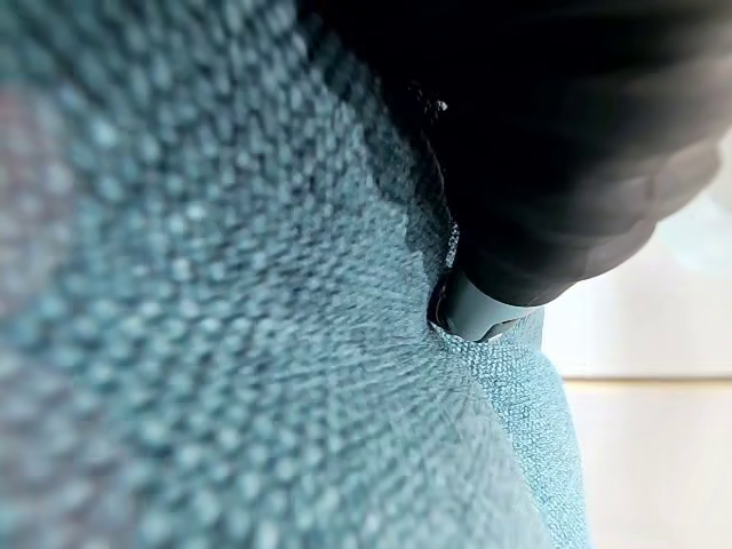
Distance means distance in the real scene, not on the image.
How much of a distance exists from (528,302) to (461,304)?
0.015 meters

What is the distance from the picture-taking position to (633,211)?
6.5 cm

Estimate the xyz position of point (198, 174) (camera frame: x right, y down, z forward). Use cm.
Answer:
(-3.8, -2.6, 7.7)

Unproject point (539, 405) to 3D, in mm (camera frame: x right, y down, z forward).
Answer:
(55, 37, 120)

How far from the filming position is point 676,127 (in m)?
0.050

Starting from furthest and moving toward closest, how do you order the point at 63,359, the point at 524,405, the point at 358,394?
the point at 524,405
the point at 358,394
the point at 63,359

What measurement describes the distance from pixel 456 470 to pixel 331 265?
0.047 m

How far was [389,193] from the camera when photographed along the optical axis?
0.246 ft

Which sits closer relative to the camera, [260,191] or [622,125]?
[622,125]

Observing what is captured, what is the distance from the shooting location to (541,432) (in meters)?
0.119

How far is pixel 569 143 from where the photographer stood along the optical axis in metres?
0.054

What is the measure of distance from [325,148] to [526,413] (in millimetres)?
101

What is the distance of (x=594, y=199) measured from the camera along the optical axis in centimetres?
6.2

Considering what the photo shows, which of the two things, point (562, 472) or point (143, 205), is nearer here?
point (143, 205)

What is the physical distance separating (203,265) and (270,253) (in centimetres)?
2.8

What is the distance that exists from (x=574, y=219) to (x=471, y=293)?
26mm

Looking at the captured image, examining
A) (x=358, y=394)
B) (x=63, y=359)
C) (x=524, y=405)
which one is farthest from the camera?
(x=524, y=405)

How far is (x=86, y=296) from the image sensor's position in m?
0.039

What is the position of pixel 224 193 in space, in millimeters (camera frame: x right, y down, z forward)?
(-34, -23, 81)

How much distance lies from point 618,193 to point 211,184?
80mm

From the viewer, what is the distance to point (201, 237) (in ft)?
0.262

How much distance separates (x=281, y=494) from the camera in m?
0.044

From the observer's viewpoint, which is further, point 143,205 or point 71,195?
point 143,205
